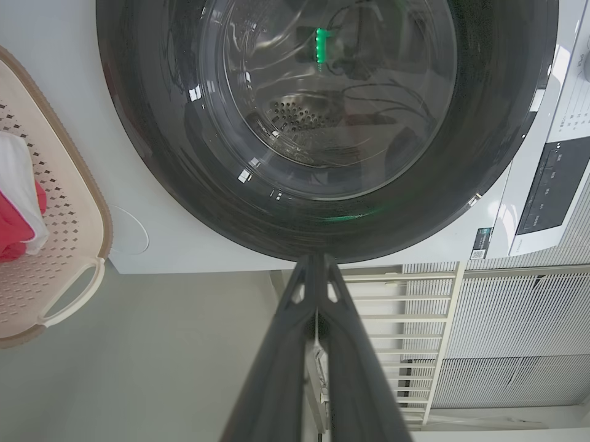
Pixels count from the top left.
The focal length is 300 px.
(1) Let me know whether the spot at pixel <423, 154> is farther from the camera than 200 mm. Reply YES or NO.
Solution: YES.
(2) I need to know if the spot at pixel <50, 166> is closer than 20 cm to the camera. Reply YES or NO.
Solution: NO.
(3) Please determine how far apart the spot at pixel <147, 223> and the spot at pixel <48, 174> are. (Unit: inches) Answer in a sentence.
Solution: Going straight from the spot at pixel <147, 223> to the spot at pixel <48, 174> covers 5.6 in.
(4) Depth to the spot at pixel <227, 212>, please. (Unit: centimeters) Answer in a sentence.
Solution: Measured from the camera, the spot at pixel <227, 212> is 44.0 cm away.
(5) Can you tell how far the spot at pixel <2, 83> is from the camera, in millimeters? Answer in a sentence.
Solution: Measured from the camera, the spot at pixel <2, 83> is 343 mm away.
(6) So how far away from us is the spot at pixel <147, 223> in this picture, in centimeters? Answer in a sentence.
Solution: The camera is separated from the spot at pixel <147, 223> by 50.2 cm.
